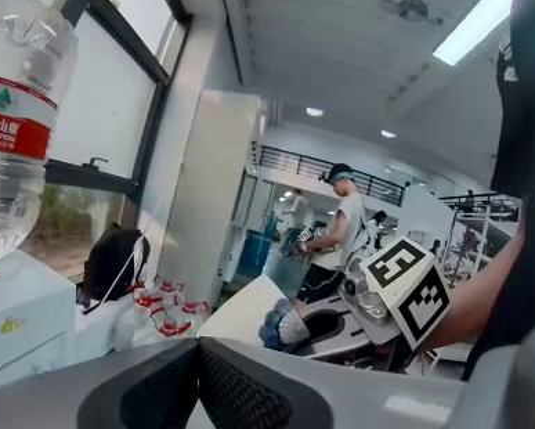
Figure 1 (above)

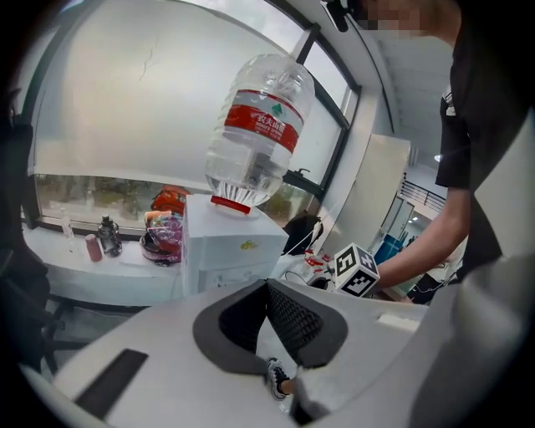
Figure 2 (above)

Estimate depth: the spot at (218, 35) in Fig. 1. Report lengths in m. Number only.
1.41
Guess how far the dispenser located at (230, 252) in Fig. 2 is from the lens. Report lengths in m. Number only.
0.29
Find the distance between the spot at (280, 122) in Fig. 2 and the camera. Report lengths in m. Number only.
0.25
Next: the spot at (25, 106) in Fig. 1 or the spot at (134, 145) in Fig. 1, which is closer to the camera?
spot at (25, 106) in Fig. 1
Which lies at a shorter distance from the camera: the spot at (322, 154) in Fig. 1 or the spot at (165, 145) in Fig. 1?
spot at (165, 145) in Fig. 1
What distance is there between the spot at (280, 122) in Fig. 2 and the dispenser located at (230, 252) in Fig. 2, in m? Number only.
0.33
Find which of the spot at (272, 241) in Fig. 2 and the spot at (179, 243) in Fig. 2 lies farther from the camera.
spot at (179, 243) in Fig. 2
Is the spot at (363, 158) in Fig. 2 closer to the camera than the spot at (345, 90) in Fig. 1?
Yes.
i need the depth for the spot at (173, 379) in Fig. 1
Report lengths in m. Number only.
0.07
